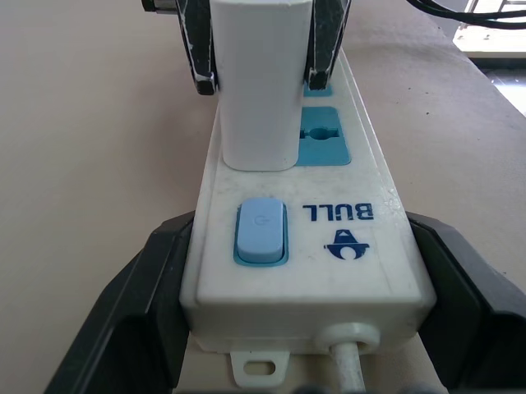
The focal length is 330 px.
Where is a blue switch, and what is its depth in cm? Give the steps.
Position in the image: (260, 231)
Opposite edges: (236, 231), (285, 231)
Apparent span = 285 - 236 = 49 px
Real span: about 1.2 cm
Depth = focal length * real span / apparent span = 330 * 1.2 / 49 = 8.1 cm
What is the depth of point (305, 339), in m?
0.09
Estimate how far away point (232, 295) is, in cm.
7.3
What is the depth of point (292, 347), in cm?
8.9
